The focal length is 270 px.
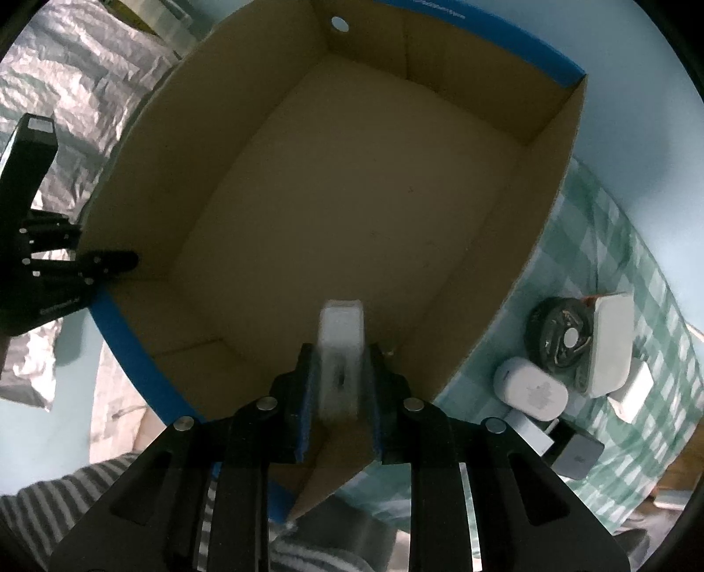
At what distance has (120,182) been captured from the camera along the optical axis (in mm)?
143

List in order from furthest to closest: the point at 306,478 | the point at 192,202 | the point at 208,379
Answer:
the point at 192,202
the point at 208,379
the point at 306,478

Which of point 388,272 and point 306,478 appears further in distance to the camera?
point 388,272

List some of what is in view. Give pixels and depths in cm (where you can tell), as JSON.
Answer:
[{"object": "open cardboard box", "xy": [546, 211]}, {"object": "white case", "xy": [612, 343]}, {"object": "white oval charger", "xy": [530, 390], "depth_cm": 16.1}, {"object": "blurred white charger", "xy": [341, 352], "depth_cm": 11.6}, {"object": "green checked cloth", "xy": [638, 273]}, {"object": "grey block", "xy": [579, 453]}]

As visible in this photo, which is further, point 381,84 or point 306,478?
point 381,84

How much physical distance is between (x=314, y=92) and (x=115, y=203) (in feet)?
0.683

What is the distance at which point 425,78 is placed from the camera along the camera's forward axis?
185mm

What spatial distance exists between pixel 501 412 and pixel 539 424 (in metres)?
0.051

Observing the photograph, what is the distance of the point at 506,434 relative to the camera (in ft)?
0.201

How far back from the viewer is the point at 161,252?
0.222m

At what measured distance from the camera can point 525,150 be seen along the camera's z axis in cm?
17.7

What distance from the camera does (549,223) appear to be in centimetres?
18.5

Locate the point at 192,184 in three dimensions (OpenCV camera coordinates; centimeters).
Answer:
(-13.9, -9.3, 21.0)

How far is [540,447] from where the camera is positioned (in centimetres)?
17.9

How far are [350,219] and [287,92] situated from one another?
0.522 feet

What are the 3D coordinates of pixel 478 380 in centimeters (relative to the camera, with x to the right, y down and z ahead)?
(11.0, 7.8, 19.6)

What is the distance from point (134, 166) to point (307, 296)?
0.178 metres

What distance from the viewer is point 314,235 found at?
0.712 ft
